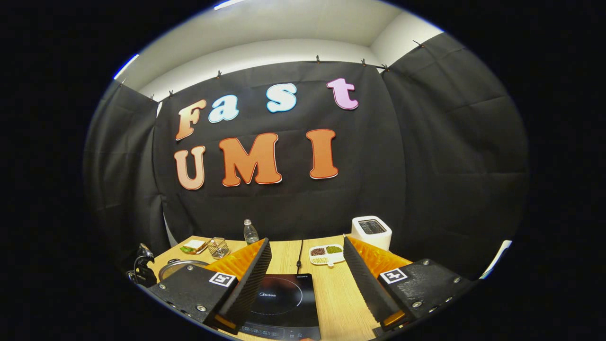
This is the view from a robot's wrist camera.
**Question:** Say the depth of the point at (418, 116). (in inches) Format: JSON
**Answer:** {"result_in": 28}

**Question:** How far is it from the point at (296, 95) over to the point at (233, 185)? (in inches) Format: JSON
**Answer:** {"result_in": 28}

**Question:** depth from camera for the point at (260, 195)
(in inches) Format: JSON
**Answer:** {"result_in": 32}

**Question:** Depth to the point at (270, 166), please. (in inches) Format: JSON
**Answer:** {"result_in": 32}

